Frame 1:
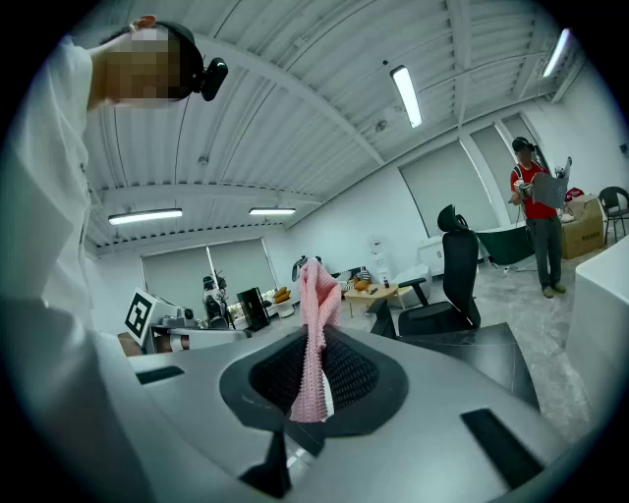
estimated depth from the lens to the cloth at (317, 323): 0.1 m
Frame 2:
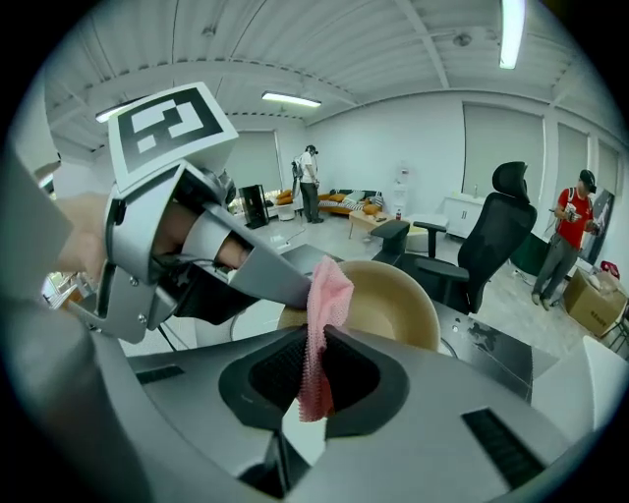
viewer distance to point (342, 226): 3.1 m
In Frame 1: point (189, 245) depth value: 3.0 m
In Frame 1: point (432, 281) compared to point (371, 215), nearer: Point (432, 281)
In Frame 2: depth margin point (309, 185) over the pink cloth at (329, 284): 2.9 m
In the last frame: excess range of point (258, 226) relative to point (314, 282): 3.5 m
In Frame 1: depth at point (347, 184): 3.5 m
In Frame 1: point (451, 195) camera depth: 2.4 m
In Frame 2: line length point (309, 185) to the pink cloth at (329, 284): 3.3 m
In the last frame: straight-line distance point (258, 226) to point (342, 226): 2.1 m
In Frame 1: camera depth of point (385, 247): 3.3 m
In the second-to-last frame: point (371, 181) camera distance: 3.3 m
